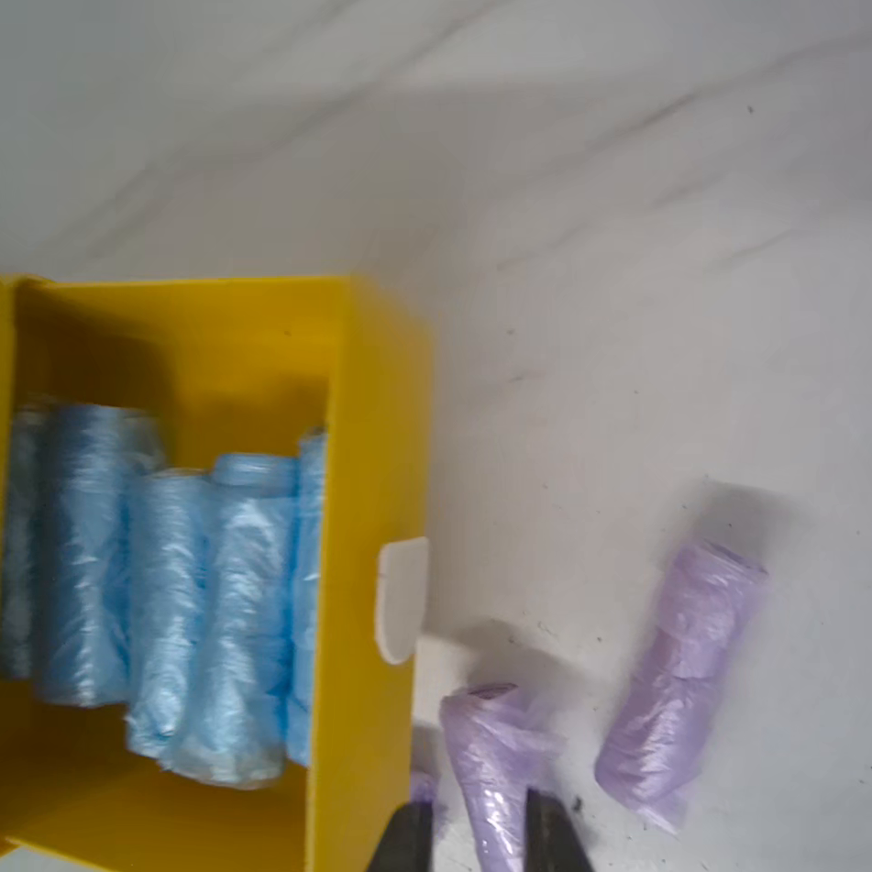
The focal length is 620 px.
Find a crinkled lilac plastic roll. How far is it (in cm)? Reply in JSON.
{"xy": [646, 766], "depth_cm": 24.8}
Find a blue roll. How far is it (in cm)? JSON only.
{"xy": [103, 445], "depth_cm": 23.6}
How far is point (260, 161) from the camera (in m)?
0.363
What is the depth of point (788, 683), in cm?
26.0
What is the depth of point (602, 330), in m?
0.291
